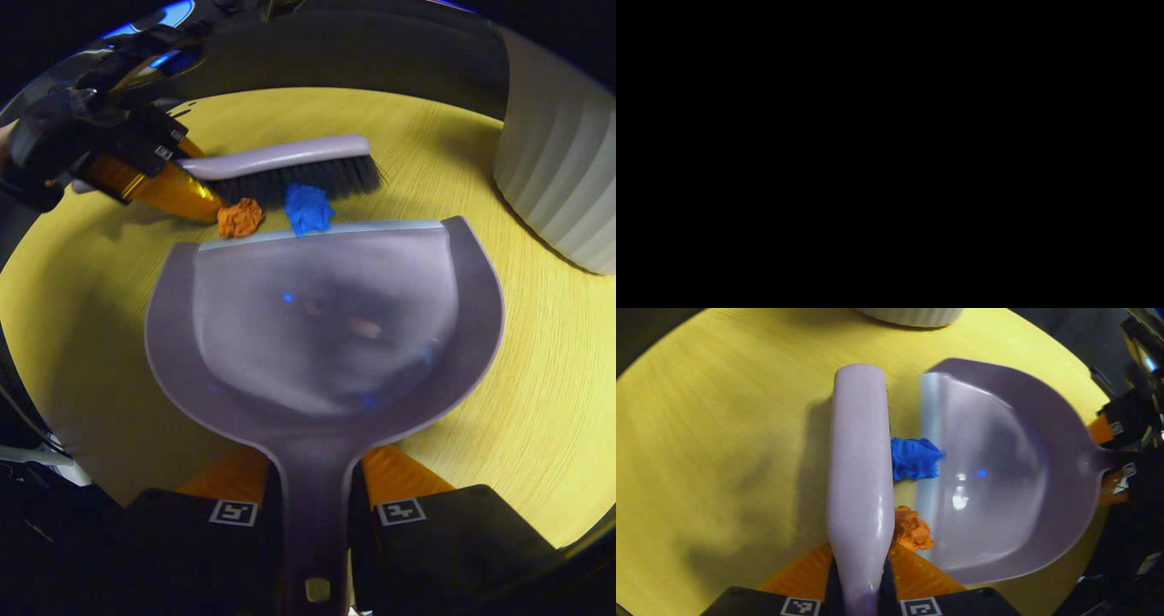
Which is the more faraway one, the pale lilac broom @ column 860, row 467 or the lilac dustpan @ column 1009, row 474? the lilac dustpan
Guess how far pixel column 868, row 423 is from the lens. 4.9 inches
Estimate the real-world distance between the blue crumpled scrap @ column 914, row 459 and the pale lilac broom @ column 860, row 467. 1.8 inches
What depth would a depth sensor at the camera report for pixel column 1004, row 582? 5.8 inches
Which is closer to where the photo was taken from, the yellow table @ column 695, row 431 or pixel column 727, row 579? pixel column 727, row 579
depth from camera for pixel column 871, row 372 5.4 inches
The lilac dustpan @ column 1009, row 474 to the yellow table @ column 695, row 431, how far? 10.8 inches
